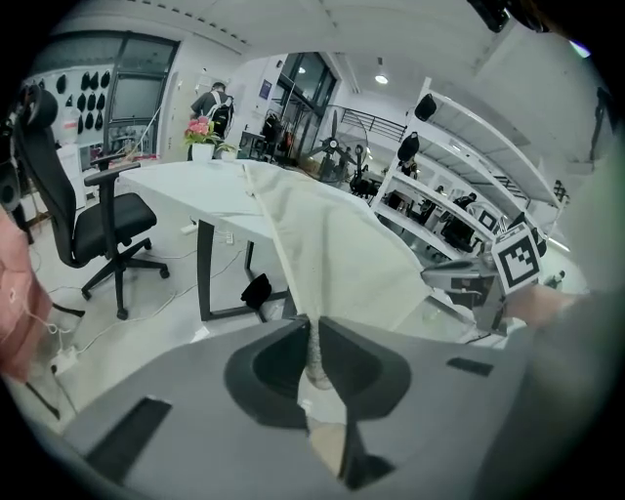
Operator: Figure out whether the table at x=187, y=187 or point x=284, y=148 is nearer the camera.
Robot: table at x=187, y=187
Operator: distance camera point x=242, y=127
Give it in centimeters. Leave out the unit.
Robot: 230.0
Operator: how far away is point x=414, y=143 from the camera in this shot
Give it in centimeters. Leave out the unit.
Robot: 89.5
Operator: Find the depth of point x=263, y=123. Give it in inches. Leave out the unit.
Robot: 119.2
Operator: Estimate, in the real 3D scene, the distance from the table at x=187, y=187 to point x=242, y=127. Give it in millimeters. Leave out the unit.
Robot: 3263
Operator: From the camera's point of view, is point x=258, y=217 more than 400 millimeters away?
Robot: No.
